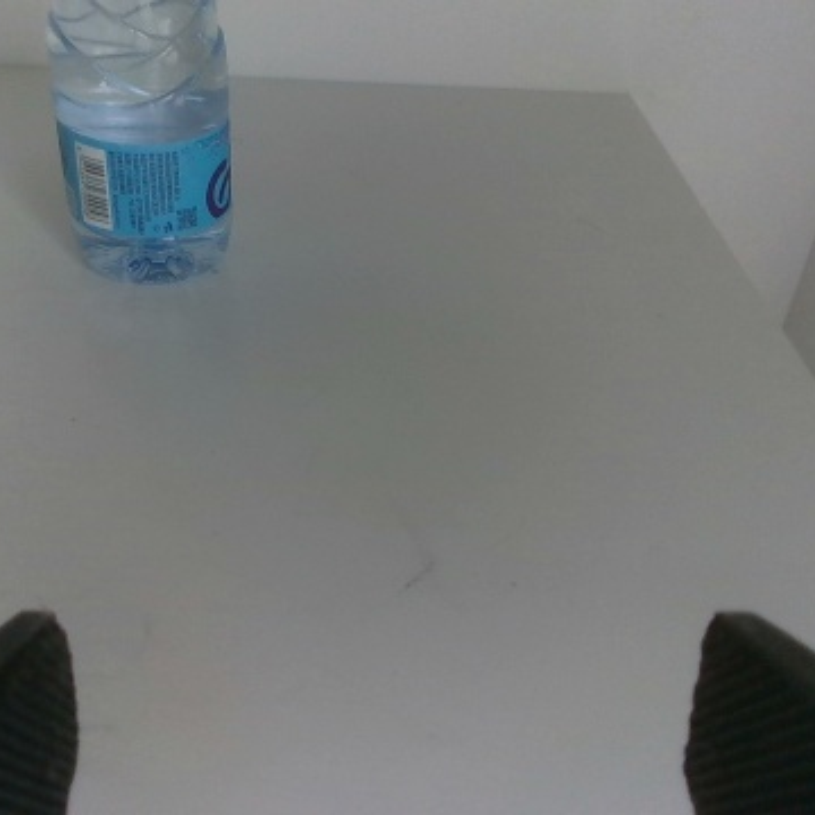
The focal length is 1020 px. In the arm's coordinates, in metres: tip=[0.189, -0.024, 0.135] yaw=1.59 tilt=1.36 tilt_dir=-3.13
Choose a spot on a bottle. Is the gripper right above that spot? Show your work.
Bottle: at (136, 48)
Where the gripper would land: below the image
Error right in the image ≈ -0.077 m
Error up in the image ≈ 0.294 m
Image right, in the arm's axes = (cos(yaw), sin(yaw)) = (cos(1.59), sin(1.59)) = (-0.019, 1.000)
Image up, in the arm's axes = (-sin(yaw), cos(yaw)) = (-1.000, -0.019)
Move = error right × image right + error up × image up = -0.077 × (-0.019, 1.000) + 0.294 × (-1.000, -0.019) = (-0.293, -0.083) m
Goal = tip + move = (0.189, -0.024) + (-0.293, -0.083) = (-0.104, -0.107) m
Length of the move = √((-0.293)² + (-0.083)²) = 0.305 m
Lined up (within 0.02 m)? 0.305 ≥ 0.02, so no
